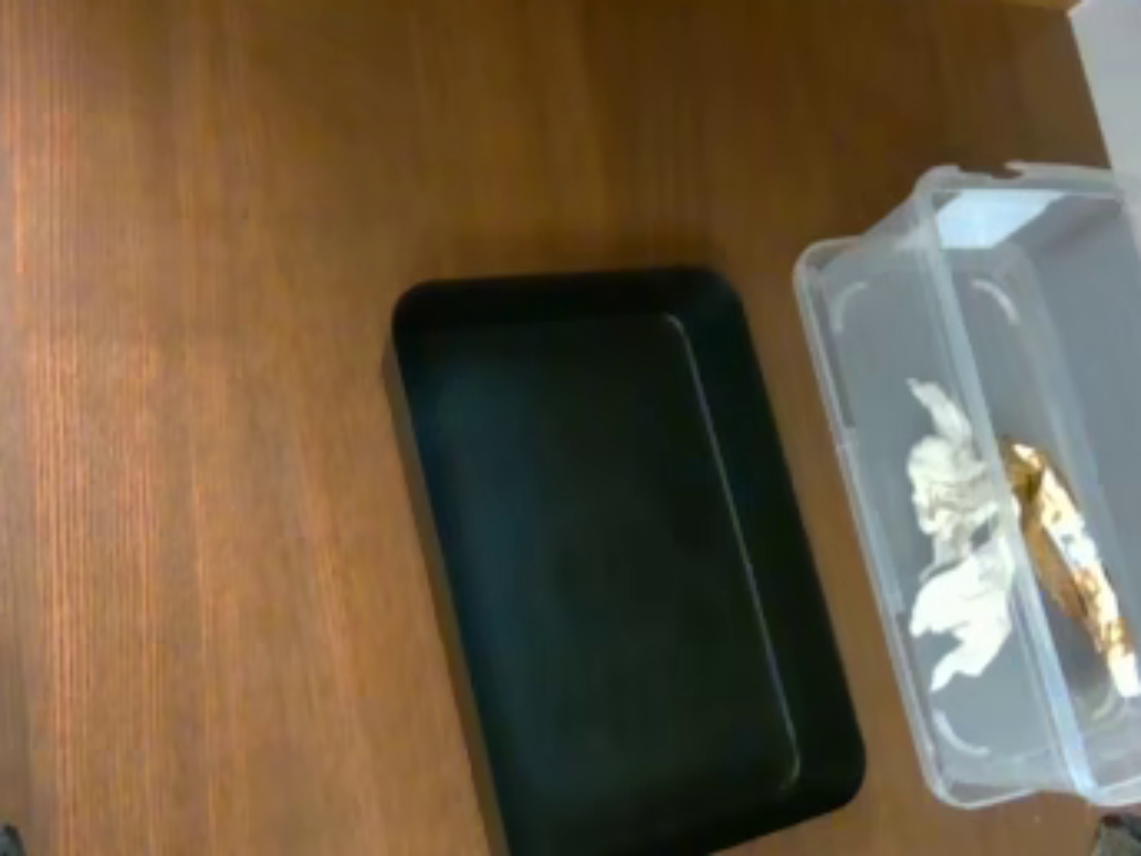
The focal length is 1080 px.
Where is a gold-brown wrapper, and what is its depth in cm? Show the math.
Location: (1049, 519)
Endpoints: (1014, 443), (1125, 695)
Apparent size = √((1125 - 1014)² + (695 - 443)²) = 275 px
Physical size ≈ 15.7 cm
Distance from the camera = focal length · physical size / apparent size = 1080 · 15.7 / 275 = 61.7 cm
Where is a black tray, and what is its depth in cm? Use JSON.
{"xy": [651, 685], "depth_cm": 51.0}
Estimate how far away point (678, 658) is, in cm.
52.0
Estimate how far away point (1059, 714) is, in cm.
48.3
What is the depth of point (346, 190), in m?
0.51
